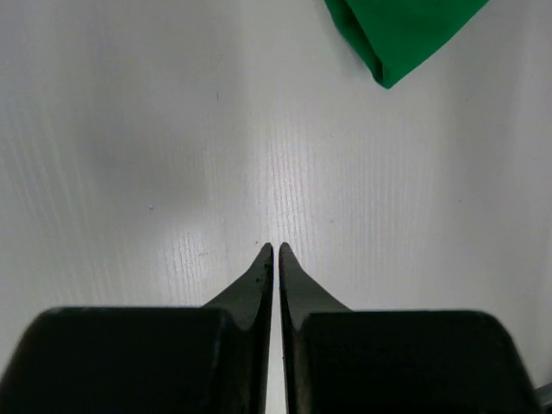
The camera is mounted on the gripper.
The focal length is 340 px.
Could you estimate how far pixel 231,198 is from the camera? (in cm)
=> 20.6 centimetres.
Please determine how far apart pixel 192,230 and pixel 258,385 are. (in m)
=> 0.147 metres.
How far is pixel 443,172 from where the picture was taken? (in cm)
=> 25.2 centimetres.
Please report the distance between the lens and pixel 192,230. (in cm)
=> 20.4 centimetres.
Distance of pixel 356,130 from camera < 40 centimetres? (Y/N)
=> Y.
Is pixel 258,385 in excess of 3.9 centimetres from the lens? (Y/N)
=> Y.
